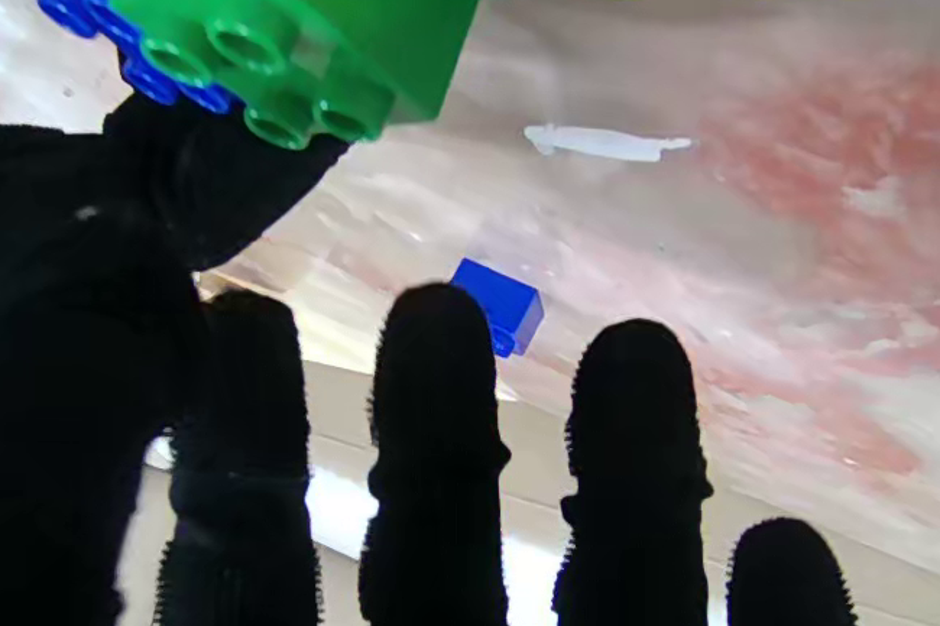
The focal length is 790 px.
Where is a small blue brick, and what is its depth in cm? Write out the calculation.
Position in the image: (508, 299)
Opposite edges: (482, 265), (528, 343)
Apparent size = √((528 − 482)² + (343 − 265)²) = 91 px
Actual size ≈ 3.5 cm
Distance = focal length × actual size / apparent size = 790 × 3.5 / 91 = 30.4 cm
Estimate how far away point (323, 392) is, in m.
0.627
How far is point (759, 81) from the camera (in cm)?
13.2
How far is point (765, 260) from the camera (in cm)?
19.0
